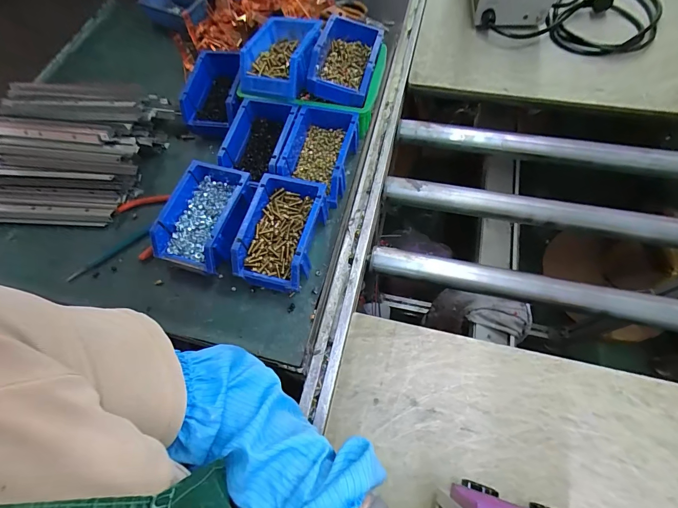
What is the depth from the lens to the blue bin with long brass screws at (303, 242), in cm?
51.3
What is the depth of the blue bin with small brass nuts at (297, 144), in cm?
57.7
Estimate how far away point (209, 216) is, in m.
0.493
